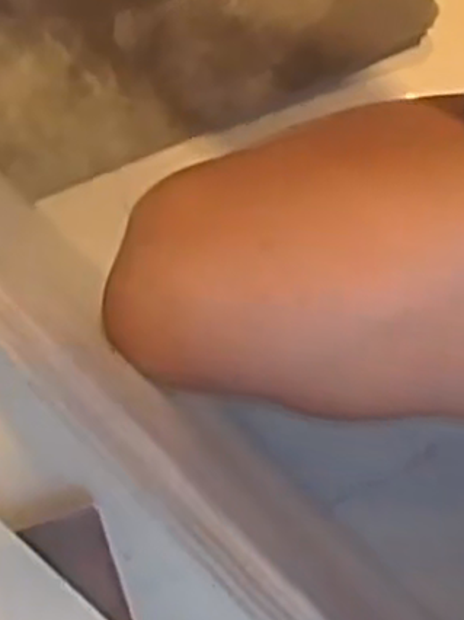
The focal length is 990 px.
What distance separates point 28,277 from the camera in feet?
2.483

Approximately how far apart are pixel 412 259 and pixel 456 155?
2.10 inches

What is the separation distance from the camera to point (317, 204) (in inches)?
18.17

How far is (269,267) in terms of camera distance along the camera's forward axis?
1.519 ft

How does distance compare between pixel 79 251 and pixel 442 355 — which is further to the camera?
pixel 79 251

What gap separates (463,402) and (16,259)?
1.288 feet

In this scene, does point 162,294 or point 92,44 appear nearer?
point 162,294

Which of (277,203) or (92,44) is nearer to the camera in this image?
(277,203)

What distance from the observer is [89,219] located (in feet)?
2.535

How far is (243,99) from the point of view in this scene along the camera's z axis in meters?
0.757

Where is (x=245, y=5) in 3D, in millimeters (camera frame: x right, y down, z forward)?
(9, -238, 757)

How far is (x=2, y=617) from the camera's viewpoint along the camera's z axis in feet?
2.225

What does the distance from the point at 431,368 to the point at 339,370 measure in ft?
0.143

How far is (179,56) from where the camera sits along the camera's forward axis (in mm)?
761

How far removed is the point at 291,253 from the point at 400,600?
0.361 meters

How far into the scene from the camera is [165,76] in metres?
0.761

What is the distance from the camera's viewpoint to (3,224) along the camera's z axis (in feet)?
2.496

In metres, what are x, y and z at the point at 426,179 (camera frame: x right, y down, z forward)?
(0.090, -0.060, 0.450)

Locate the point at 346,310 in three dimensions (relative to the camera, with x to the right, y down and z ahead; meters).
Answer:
(0.053, 0.000, 0.461)

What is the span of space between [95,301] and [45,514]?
0.510 ft

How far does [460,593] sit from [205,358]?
1.190 feet
